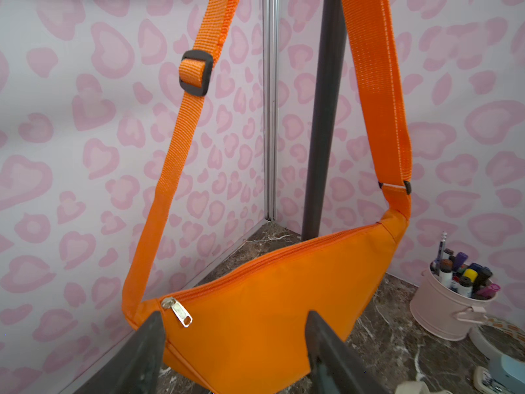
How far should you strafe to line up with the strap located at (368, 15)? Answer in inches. 3.4 in to the right to line up with the strap located at (368, 15).
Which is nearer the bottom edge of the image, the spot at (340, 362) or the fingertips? The spot at (340, 362) is closer to the bottom edge than the fingertips.
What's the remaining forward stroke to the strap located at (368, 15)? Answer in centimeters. 11.1 cm from the fingertips.
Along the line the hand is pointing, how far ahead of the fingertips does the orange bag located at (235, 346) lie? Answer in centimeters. Still 8.1 cm.
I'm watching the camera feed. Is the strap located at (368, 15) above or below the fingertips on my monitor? In the photo, the strap located at (368, 15) is above the fingertips.
